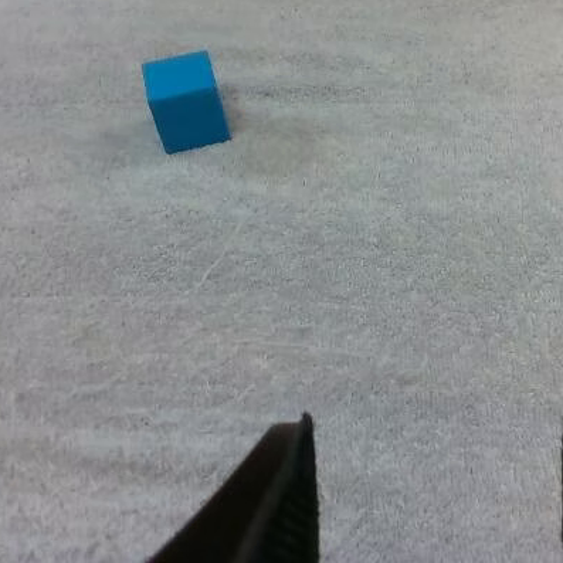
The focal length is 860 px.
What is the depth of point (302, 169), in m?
0.498
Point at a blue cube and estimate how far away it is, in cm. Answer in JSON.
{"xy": [180, 87], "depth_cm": 49.5}
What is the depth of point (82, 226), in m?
0.477
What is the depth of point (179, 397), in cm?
39.4
